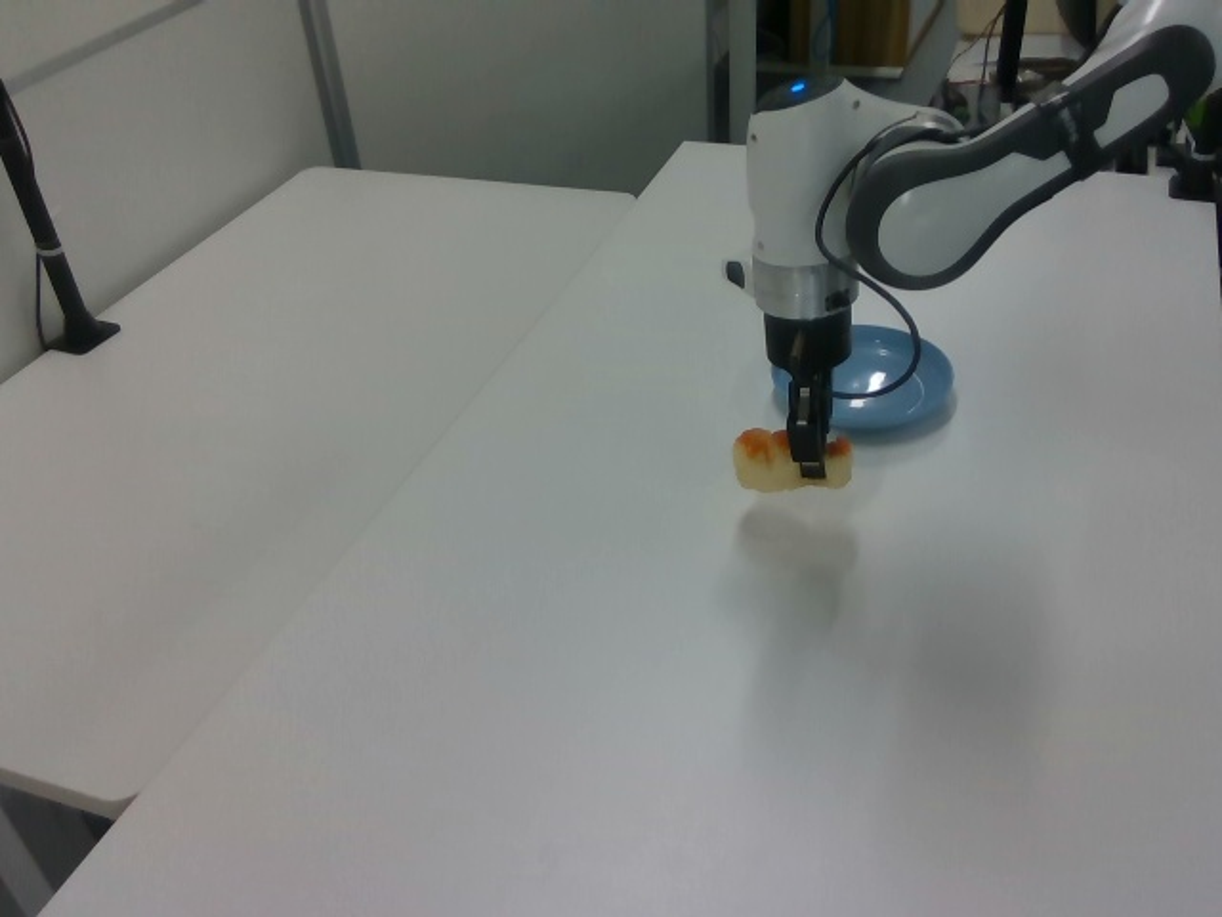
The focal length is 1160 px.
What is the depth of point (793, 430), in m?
0.991
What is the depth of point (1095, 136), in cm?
77.9
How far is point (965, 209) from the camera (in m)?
0.800
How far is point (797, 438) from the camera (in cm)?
100.3
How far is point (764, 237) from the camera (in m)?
0.935
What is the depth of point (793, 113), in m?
0.868
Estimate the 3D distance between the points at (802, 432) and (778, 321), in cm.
9.6
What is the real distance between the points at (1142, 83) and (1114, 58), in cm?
2.5
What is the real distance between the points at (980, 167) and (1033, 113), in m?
0.047
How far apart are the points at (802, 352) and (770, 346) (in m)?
0.033
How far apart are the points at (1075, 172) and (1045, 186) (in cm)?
2.1
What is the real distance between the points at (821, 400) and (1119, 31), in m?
0.369
